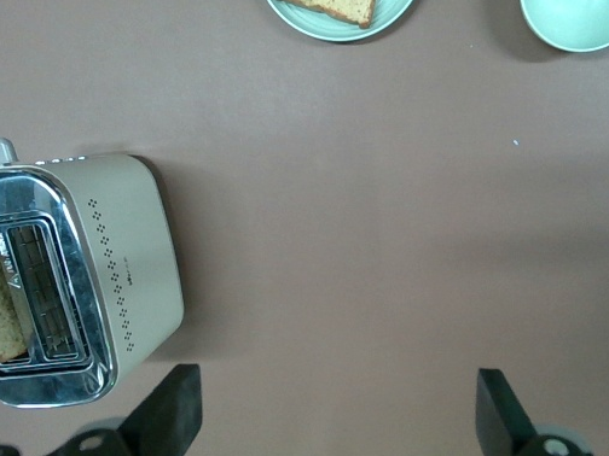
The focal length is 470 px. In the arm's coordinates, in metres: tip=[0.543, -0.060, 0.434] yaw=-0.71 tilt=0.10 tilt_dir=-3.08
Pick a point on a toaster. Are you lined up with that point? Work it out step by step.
Toaster: at (76, 229)
Going straight down, the gripper lands at: (386, 211)
Offset right in the image ≈ -0.288 m
Offset up in the image ≈ 0.010 m (measured parallel to the ground, though from here the point appears below the landing spot)
Image right, in the arm's axes = (cos(yaw), sin(yaw)) = (cos(-0.71), sin(-0.71)) = (0.758, -0.652)
Image up, in the arm's axes = (-sin(yaw), cos(yaw)) = (0.652, 0.758)
Move = offset right * image right + offset up * image up = -0.288 * (0.758, -0.652) + 0.010 * (0.652, 0.758) = (-0.212, 0.195) m
New position = tip + move = (0.543, -0.060) + (-0.212, 0.195) = (0.331, 0.135) m
Length of the move = sqrt((-0.212)^2 + 0.195^2) = 0.288 m
Lined up (within 0.02 m)? 0.288 >= 0.02, so no
